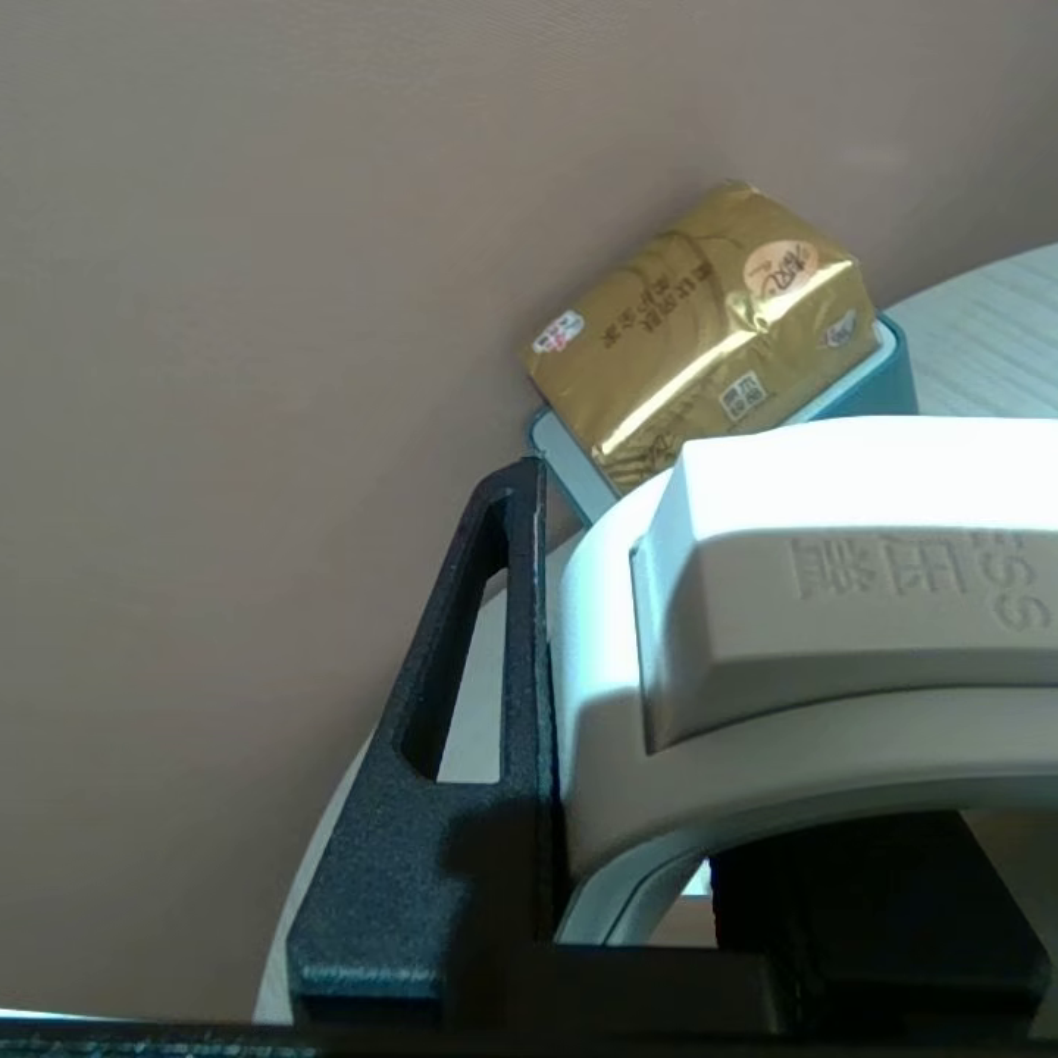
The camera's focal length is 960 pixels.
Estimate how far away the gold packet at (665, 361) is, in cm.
40.0
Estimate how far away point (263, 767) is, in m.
0.627
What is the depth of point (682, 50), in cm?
42.8
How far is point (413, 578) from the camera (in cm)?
57.6
